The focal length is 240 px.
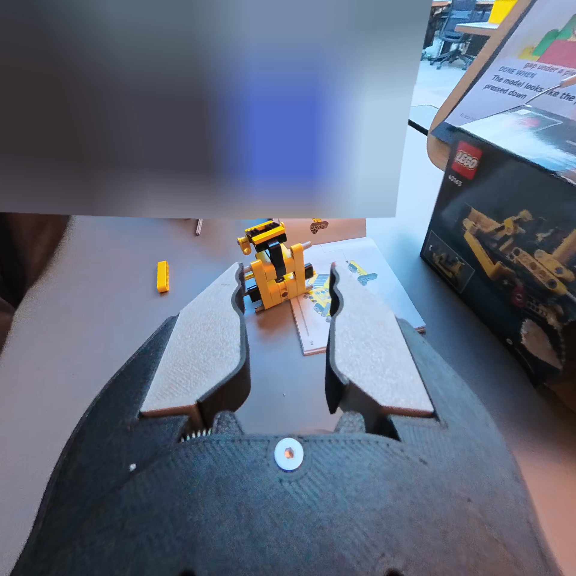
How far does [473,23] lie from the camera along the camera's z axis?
5.196 feet

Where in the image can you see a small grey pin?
(199, 226)

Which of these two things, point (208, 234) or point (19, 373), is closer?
point (19, 373)

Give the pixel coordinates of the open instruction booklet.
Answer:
(386,292)

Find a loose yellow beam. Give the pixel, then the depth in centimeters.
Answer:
[162, 276], 23.2 centimeters

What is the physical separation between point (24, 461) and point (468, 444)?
0.772 ft

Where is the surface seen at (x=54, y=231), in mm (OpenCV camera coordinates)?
(-275, -67, 285)

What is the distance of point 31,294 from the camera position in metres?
0.235

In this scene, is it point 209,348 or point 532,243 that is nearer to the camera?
point 209,348

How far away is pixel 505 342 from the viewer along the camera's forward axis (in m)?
0.182

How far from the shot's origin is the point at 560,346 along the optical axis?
0.139 m

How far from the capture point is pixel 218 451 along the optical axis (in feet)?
0.164

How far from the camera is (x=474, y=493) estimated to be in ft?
0.156

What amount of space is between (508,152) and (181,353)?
190 millimetres

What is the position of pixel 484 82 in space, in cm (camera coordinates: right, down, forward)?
(18.5, -19.3, 22.8)

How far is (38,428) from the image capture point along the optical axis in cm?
16.0

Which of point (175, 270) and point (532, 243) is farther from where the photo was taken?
point (175, 270)

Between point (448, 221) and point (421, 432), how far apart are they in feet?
0.627

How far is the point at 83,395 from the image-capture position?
0.173 m

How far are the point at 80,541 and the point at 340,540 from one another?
1.65 inches
